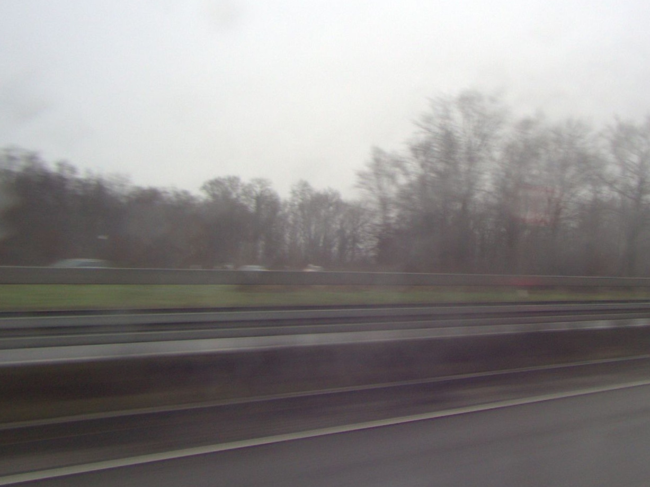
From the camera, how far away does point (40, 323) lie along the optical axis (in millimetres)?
5727

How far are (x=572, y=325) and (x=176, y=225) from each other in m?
8.48

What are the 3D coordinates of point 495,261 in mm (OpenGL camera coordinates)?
(3310, -329, -9869)

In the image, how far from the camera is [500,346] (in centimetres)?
856

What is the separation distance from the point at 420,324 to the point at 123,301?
13.6 ft

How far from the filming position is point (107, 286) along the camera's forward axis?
20.6 ft

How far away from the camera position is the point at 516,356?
7813mm

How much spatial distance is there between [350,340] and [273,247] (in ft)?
6.32

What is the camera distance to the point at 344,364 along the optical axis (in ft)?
23.3

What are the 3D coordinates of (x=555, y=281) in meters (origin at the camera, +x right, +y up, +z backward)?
(4.28, -0.67, -9.30)

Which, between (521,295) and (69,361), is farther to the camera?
(521,295)

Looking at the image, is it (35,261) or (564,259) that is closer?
(35,261)

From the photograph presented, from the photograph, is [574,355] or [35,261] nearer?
[35,261]

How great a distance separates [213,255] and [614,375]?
19.5 ft

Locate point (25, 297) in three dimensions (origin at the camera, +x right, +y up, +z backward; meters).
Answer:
(-3.18, -0.57, -5.86)

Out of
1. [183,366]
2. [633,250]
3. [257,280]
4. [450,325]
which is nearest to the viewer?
[183,366]

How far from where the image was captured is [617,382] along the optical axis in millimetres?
6831

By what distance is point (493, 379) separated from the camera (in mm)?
7054

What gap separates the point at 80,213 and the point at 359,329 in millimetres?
3886

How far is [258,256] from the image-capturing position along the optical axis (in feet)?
23.0

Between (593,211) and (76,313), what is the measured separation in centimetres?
823

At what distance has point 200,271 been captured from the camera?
21.7ft

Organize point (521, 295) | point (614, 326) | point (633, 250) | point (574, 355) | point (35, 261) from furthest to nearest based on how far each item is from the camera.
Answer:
point (633, 250), point (521, 295), point (614, 326), point (574, 355), point (35, 261)
